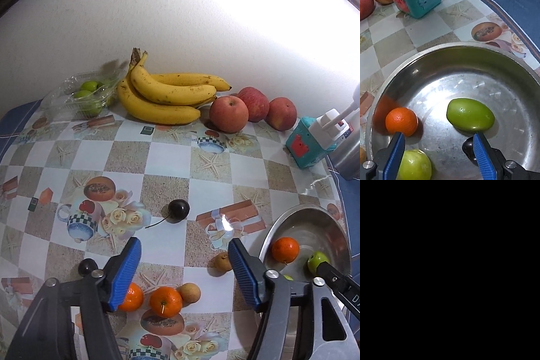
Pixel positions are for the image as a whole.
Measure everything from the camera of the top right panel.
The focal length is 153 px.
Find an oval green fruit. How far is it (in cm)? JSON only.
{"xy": [470, 114], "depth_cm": 16.1}
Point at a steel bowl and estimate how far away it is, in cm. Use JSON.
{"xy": [464, 49], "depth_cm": 18.9}
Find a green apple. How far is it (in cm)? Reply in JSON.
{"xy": [414, 170], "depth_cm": 15.3}
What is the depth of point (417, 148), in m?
0.19
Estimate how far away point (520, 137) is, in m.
0.17
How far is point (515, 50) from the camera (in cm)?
20.4
